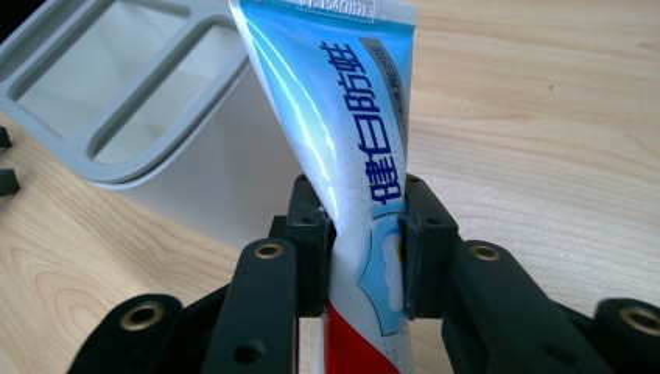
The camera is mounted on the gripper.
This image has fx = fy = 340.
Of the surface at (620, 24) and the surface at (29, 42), the surface at (620, 24) is lower.
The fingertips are 77 mm off the work surface.
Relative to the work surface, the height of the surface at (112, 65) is 91 mm.
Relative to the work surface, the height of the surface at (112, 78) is 87 mm.
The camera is 179 mm above the work surface.
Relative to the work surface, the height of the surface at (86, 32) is 107 mm.
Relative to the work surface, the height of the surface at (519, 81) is 0 mm.
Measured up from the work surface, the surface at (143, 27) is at 97 mm.
